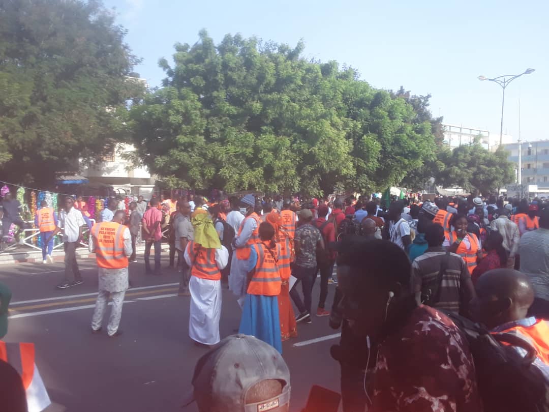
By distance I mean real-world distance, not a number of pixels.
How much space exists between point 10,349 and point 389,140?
2337 centimetres

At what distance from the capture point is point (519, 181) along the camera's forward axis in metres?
39.4

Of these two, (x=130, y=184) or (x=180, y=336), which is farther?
(x=130, y=184)

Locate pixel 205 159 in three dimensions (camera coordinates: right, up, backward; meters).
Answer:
(-2.80, 1.89, -19.34)

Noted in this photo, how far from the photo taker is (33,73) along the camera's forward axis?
2211 centimetres

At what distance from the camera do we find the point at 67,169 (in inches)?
1067

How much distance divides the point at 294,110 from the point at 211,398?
1876 centimetres

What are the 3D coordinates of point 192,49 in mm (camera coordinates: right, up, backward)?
(-3617, 6953, -21109)

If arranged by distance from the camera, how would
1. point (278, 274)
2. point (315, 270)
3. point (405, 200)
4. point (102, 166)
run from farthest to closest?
point (102, 166), point (405, 200), point (315, 270), point (278, 274)

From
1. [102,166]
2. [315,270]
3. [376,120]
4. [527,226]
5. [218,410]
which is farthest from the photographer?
[102,166]

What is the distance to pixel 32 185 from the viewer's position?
24.9m

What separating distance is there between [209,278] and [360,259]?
4960mm

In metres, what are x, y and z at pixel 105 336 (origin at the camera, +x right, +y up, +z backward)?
(-2.40, -1.86, -6.79)

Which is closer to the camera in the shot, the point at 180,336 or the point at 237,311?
the point at 180,336

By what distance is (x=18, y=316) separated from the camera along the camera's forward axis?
7.76 metres

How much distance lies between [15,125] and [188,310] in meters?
16.3

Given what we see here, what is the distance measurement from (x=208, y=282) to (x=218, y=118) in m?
14.1

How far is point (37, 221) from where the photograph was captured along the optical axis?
1443 centimetres

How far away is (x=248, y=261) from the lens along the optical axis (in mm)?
6402

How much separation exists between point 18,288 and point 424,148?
20.9 m

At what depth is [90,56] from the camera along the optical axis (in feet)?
78.9

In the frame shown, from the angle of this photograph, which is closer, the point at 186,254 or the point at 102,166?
the point at 186,254

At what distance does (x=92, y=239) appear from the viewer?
704 cm
